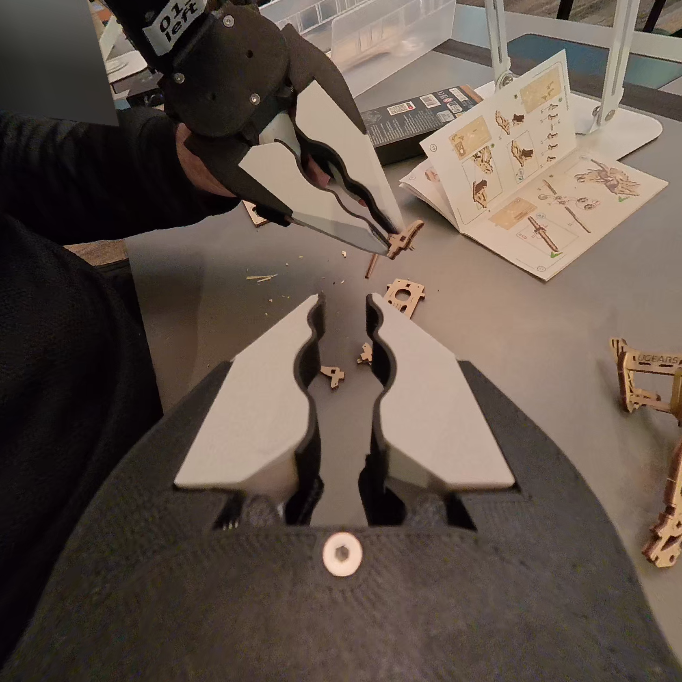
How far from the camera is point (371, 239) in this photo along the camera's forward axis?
7.41 inches

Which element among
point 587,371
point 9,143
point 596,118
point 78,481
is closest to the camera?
point 78,481

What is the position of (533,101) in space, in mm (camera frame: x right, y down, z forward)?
(181, -226, 294)

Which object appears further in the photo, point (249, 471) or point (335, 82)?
point (335, 82)

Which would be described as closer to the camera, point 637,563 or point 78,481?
point 637,563

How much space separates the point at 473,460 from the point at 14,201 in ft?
1.325

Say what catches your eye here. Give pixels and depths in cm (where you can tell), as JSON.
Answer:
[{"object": "open instruction booklet", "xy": [548, 191], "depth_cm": 30.2}, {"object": "dark box", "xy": [421, 115], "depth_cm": 37.5}, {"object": "clear bin", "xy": [379, 14]}, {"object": "white stand", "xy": [611, 106], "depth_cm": 31.0}]

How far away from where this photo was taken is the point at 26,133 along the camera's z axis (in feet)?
0.862

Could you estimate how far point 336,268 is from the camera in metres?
0.311

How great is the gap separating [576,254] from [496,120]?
0.141 meters

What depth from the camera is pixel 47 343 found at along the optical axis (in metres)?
0.191

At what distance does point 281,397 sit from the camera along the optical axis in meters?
0.082

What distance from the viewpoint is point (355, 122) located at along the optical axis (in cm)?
17.8

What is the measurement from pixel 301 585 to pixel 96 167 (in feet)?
1.126

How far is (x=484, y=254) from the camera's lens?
0.284 meters

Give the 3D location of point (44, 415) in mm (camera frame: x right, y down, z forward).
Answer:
(-158, 39, 180)

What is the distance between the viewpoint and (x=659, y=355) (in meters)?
0.178

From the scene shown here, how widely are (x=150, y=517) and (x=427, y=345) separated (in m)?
0.078
